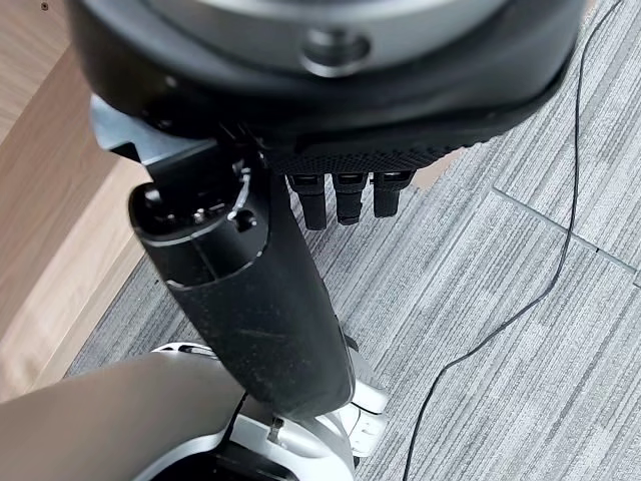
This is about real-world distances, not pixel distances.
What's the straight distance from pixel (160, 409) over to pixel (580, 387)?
62.5 centimeters
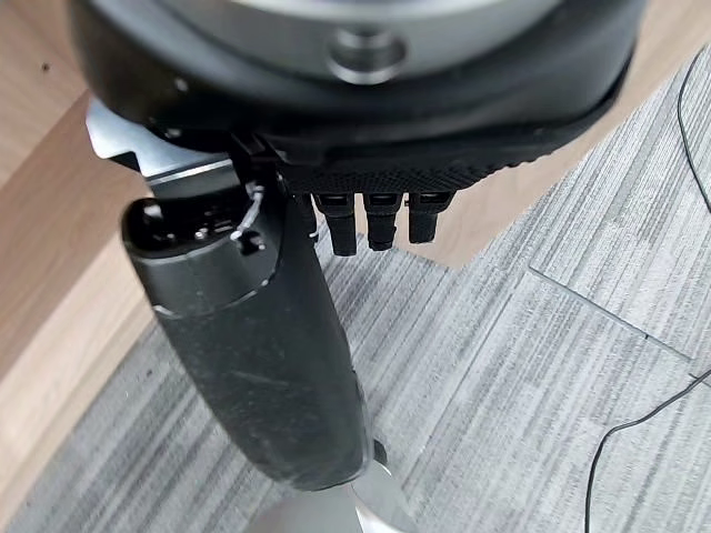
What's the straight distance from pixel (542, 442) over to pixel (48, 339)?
71.5 centimeters
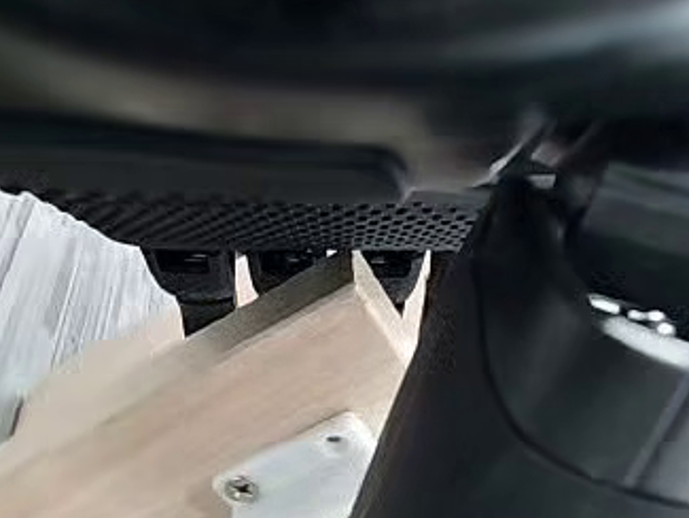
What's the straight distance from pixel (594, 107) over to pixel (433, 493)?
3.5 centimeters
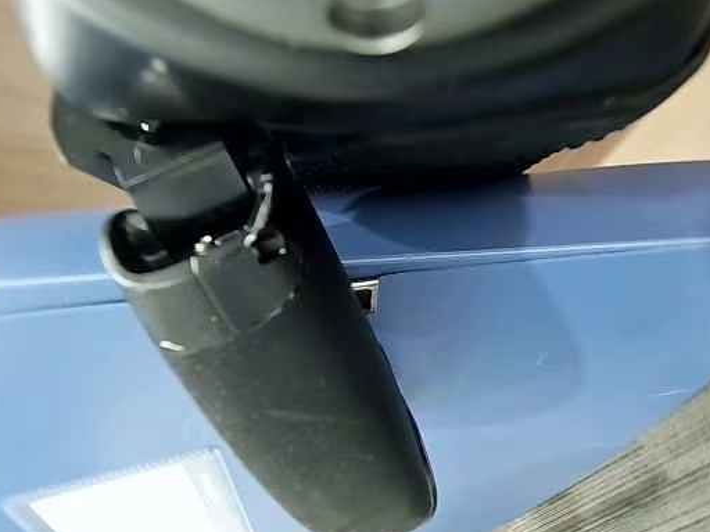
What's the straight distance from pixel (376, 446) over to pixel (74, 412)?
6.9 centimeters
